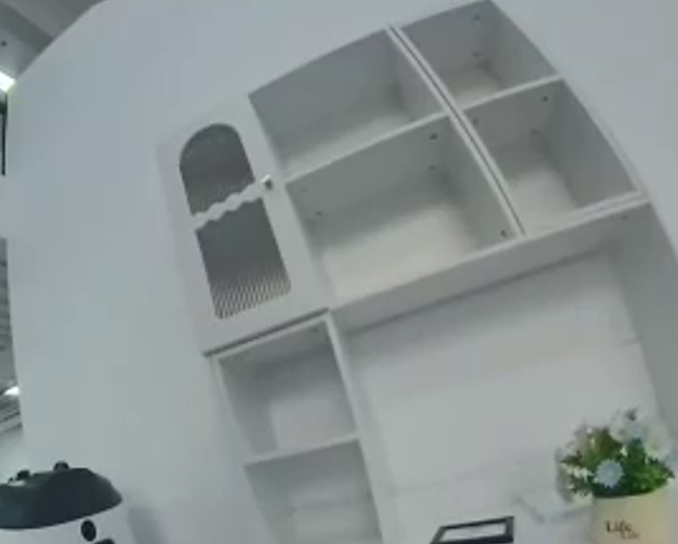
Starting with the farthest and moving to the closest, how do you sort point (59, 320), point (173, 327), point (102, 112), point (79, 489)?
point (102, 112) > point (59, 320) > point (173, 327) > point (79, 489)

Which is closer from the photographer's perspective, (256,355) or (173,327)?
(256,355)

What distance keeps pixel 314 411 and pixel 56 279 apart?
49.26 inches

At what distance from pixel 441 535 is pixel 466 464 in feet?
0.736

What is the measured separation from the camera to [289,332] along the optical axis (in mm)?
799

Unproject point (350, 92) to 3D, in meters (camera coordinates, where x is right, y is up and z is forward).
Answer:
(0.050, 0.517, 1.146)

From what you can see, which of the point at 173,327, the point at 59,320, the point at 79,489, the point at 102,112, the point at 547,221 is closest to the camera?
the point at 79,489

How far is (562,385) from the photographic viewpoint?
88.8cm

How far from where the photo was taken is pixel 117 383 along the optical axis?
3.688 feet

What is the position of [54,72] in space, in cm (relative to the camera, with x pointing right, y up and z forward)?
(-158.3, 135.5, 189.8)

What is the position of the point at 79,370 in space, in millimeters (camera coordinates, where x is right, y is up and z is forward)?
(-965, -338, 1180)

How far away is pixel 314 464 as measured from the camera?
3.009ft

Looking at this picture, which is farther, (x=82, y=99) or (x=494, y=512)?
(x=82, y=99)

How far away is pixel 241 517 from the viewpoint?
898 millimetres

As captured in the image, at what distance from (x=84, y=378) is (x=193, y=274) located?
0.754 meters

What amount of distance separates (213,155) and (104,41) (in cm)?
158.7

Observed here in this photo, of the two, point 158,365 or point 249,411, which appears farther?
point 158,365

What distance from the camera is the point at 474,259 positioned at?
0.778 meters

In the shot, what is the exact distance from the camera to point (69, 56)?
189.4 cm

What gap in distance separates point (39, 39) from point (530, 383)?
186.87 inches

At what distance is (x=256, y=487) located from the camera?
0.742 meters

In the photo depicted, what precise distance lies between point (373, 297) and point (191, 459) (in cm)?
72.7

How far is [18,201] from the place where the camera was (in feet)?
5.273
